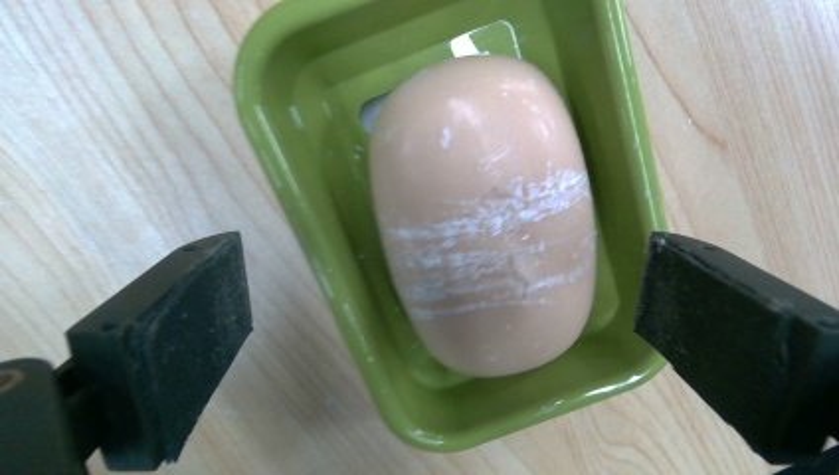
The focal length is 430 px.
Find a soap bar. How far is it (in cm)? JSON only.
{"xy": [479, 177], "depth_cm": 10.4}
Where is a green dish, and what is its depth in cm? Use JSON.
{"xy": [331, 52], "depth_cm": 11.9}
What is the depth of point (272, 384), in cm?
15.9
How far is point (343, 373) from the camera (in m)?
0.160
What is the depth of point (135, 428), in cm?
6.1
